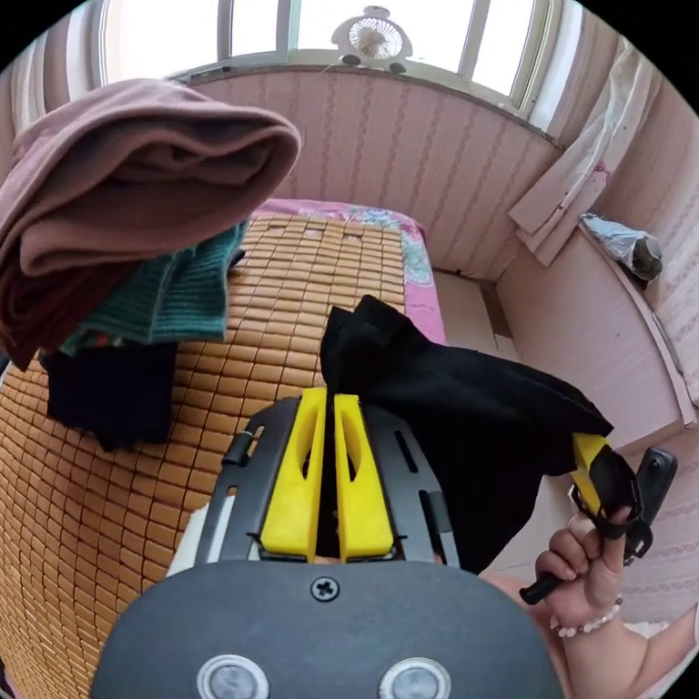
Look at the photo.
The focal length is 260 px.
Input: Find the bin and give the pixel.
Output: I don't see the bin anywhere in the frame.
Input: Please report the distance between the lens and the spot at pixel [175, 398]. Tell me briefly.
Output: Roughly 0.274 m.
Input: Let me know the depth of the bamboo mat at [124, 489]. Tell me briefly.
Output: Around 0.195 m.
